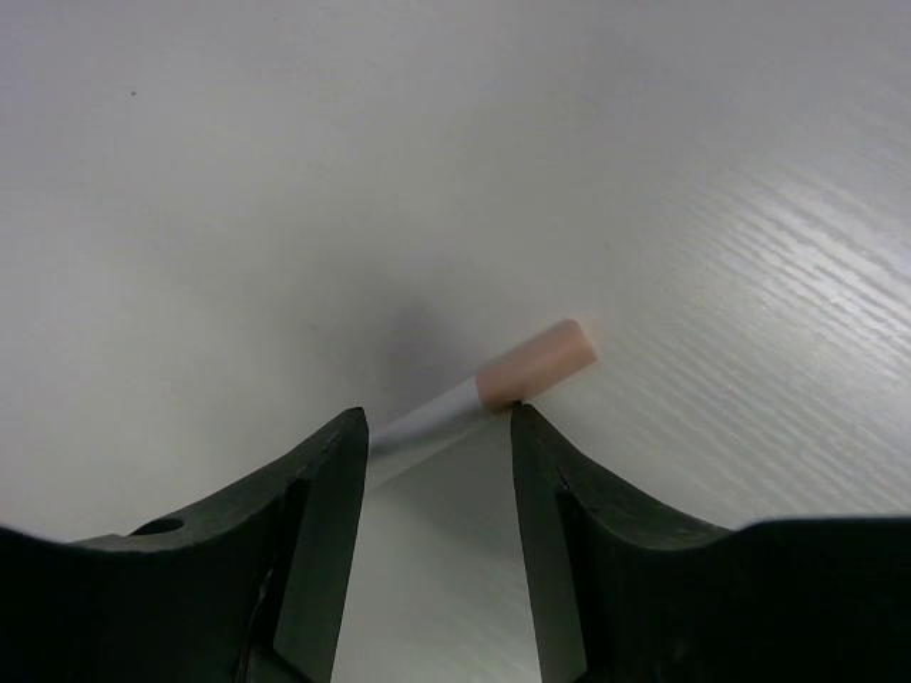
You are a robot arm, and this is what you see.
What's the approach-axis offset to the orange-brown cap at pixel x=551, y=356 from the fingertips?
=> 0.8 centimeters
With respect to the gripper, is the orange-brown cap at pixel x=551, y=356 located on the left or on the right?
=> right
